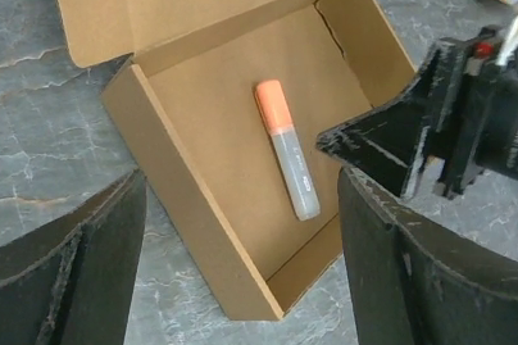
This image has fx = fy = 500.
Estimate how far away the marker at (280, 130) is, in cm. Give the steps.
True span ~ 11.8 cm
Opposite edges: (264, 81), (310, 218)
Span in the image = sqrt((310 - 264)**2 + (218 - 81)**2) = 145 px
Depth = focal length * true span / span in the image = 500 * 11.8 / 145 = 40.7 cm
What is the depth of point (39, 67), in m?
0.33
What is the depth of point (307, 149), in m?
0.44
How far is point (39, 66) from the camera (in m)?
0.33
